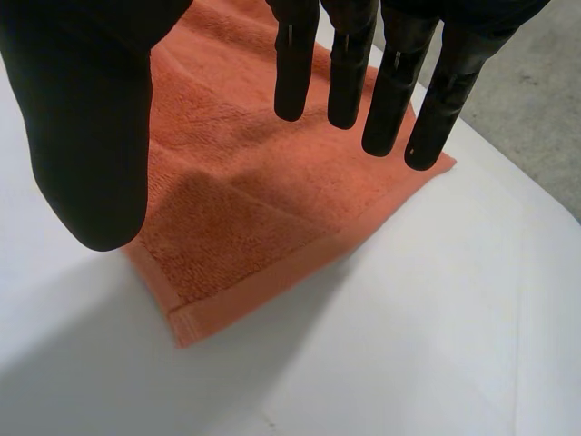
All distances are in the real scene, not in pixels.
How far from pixel (x=395, y=262) is pixel (x=518, y=76)? No need to be exact. Answer: The estimated distance from pixel (x=395, y=262) to pixel (x=518, y=76) is 20 in.
When you look at this photo, can you tell me which of the two, pixel (x=296, y=420) or pixel (x=393, y=379), is positioned farther away from the camera that took it? Answer: For pixel (x=296, y=420) versus pixel (x=393, y=379), the deeper object is pixel (x=393, y=379).
How do pixel (x=395, y=262) and pixel (x=59, y=391) compare, which is closer to the camera? Answer: Of pixel (x=59, y=391) and pixel (x=395, y=262), the one nearer the lens is pixel (x=59, y=391).
Give me the difference in range between pixel (x=518, y=76) and pixel (x=478, y=397), the first being farther. No need to be exact. Answer: The range offset of pixel (x=518, y=76) beyond pixel (x=478, y=397) is 15 in.
